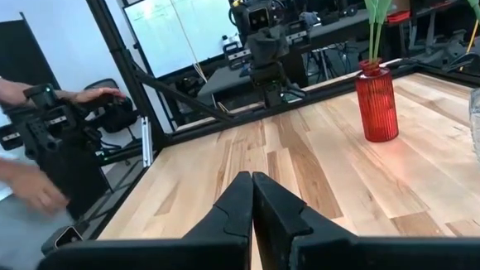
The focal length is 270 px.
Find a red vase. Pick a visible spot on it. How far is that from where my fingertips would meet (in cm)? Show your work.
Where the fingertips would meet: pixel (256, 182), depth ~ 10.9 cm
Red vase: pixel (375, 90), depth ~ 42.1 cm
Forward = object depth - fingertip depth = 42.1 - 10.9 = 31.2 cm
Right of the fingertips ~ 21.8 cm
Down from the fingertips ~ -9.1 cm
Total distance = sqrt(forward**2 + right**2 + down**2) = sqrt(31.2**2 + 21.8**2 + (-9.1)**2) = 39.1 cm
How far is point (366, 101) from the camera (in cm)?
43.7
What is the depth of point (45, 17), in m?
2.709
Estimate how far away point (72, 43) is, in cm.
289.9
